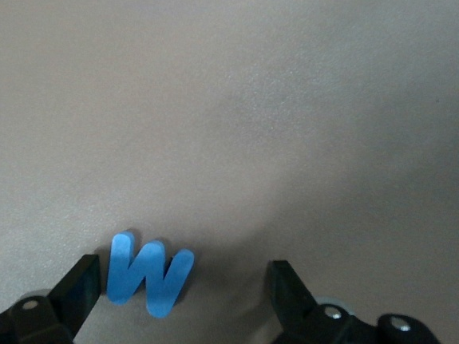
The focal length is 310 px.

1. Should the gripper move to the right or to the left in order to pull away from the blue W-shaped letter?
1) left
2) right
2
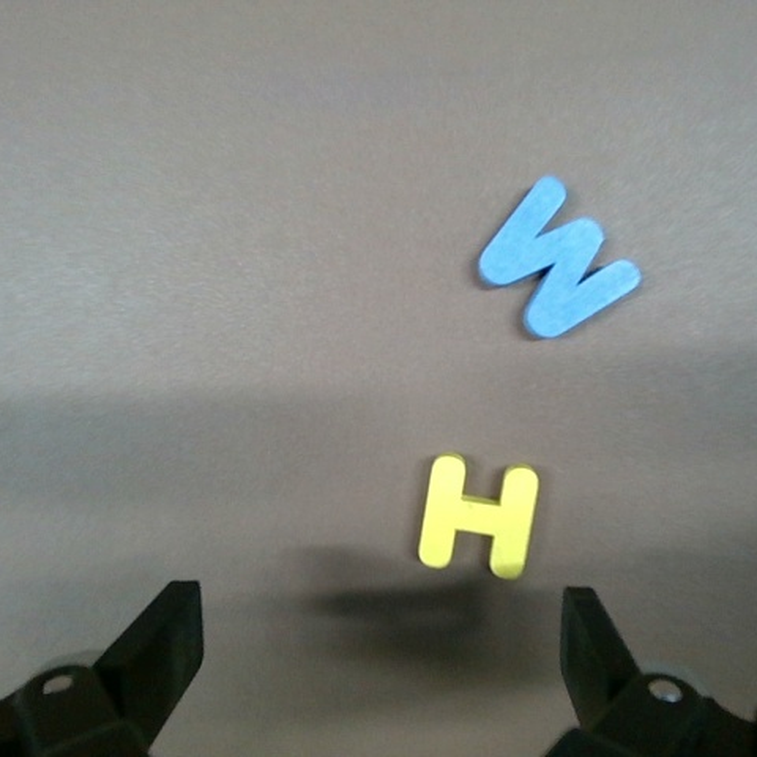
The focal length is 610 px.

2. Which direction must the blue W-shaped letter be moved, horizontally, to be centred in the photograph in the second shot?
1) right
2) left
2
